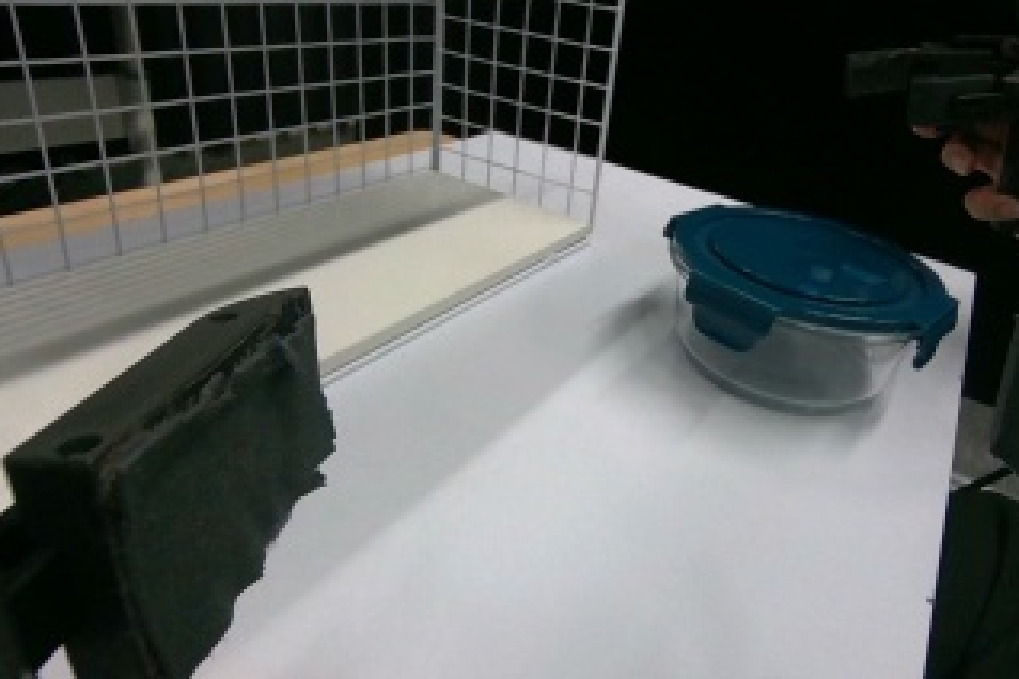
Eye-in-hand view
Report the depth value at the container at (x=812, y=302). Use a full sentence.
Relative to the camera, the container at (x=812, y=302) sits at a depth of 33.5 centimetres.
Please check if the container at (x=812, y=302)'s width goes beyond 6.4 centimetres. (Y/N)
Y
